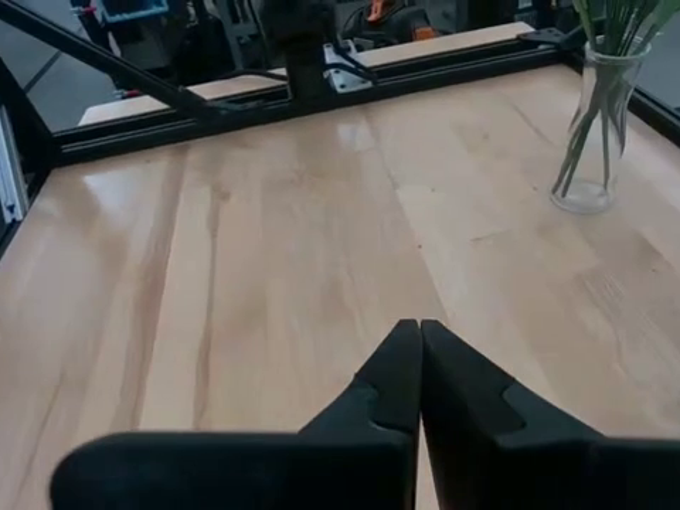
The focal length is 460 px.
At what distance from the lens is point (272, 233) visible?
46.0 centimetres

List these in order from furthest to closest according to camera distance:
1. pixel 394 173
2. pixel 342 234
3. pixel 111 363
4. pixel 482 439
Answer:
1. pixel 394 173
2. pixel 342 234
3. pixel 111 363
4. pixel 482 439

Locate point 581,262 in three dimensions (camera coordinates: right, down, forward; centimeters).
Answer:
(20.1, 0.6, 36.4)

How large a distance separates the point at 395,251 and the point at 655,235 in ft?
0.739

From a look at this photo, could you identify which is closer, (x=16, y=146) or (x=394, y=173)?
(x=394, y=173)

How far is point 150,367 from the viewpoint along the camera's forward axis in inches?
14.40

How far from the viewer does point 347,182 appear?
0.502 metres

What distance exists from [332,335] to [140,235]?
0.836 feet

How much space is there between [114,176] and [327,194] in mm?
289

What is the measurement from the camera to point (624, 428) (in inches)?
10.43

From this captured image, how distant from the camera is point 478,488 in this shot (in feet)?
0.204

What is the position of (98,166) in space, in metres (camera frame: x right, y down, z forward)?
(-0.313, -0.115, 0.622)

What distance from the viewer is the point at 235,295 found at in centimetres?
40.7

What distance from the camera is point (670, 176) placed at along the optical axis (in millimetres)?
421

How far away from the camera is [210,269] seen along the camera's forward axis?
0.438 m

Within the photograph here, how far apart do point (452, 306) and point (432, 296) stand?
1.9 centimetres

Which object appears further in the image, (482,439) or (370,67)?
(370,67)

